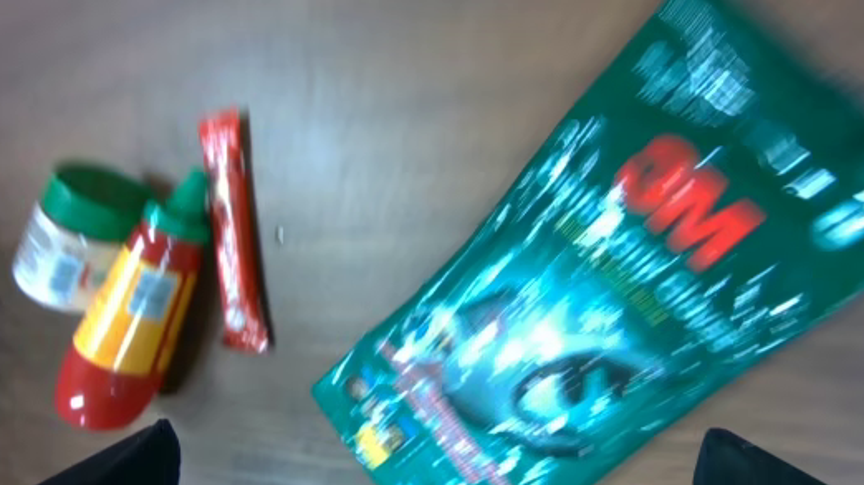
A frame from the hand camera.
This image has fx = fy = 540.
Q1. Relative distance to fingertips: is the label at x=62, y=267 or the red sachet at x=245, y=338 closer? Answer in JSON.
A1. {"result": "red sachet"}

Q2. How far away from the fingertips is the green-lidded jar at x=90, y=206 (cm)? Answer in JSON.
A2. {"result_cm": 31.9}

